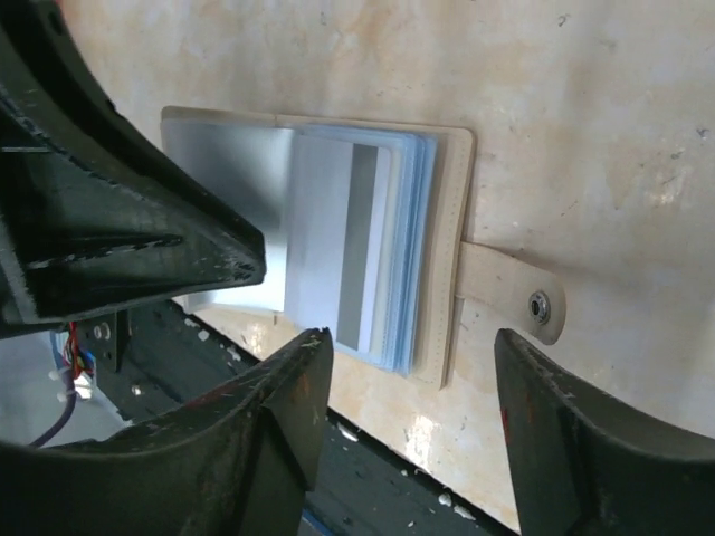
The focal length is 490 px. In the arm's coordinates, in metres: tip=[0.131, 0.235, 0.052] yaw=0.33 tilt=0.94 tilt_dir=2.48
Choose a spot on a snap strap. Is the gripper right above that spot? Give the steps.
Snap strap: at (524, 296)
Spot straight below the gripper: (479, 314)
Error right in the picture: about 0.018 m
Error up in the picture: about 0.010 m
Picture right, in the arm's axes = (cos(yaw), sin(yaw)) = (cos(0.33), sin(0.33)) = (0.946, 0.324)
Picture up, in the arm's axes = (-sin(yaw), cos(yaw)) = (-0.324, 0.946)
Move = error right * picture right + error up * picture up = 0.018 * (0.946, 0.324) + 0.010 * (-0.324, 0.946) = (0.014, 0.015) m
Goal = tip + move = (0.131, 0.235) + (0.014, 0.015) = (0.145, 0.250) m
Length of the move = sqrt(0.014^2 + 0.015^2) = 0.021 m
Lined up (within 0.02 m)? 0.021 >= 0.02, so no
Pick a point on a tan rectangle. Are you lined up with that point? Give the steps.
Tan rectangle: at (457, 201)
Spot straight below the gripper: (479, 314)
Error right in the picture: about -0.010 m
Error up in the picture: about 0.042 m
Picture right, in the arm's axes = (cos(yaw), sin(yaw)) = (cos(0.33), sin(0.33)) = (0.946, 0.324)
Picture up, in the arm's axes = (-sin(yaw), cos(yaw)) = (-0.324, 0.946)
Move = error right * picture right + error up * picture up = -0.010 * (0.946, 0.324) + 0.042 * (-0.324, 0.946) = (-0.023, 0.036) m
Goal = tip + move = (0.131, 0.235) + (-0.023, 0.036) = (0.108, 0.271) m
Length of the move = sqrt((-0.023)^2 + 0.036^2) = 0.043 m
Lined up (within 0.02 m)? 0.043 >= 0.02, so no
